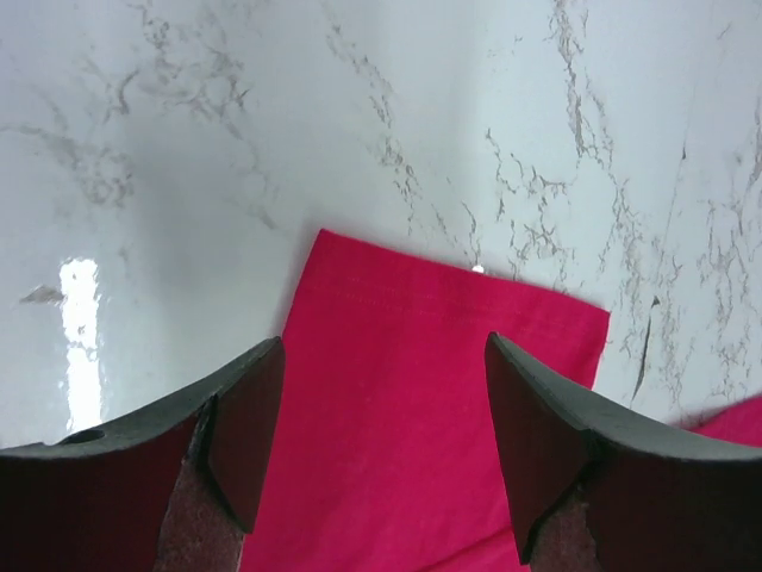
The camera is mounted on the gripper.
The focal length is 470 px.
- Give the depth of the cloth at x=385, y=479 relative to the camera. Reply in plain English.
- The depth of the cloth at x=385, y=479 is 21.9 cm.
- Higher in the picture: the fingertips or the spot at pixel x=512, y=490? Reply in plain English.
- In the picture, the fingertips appear higher than the spot at pixel x=512, y=490.
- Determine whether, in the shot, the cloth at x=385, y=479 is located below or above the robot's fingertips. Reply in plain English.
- The cloth at x=385, y=479 appears below the robot's fingertips in the shot.
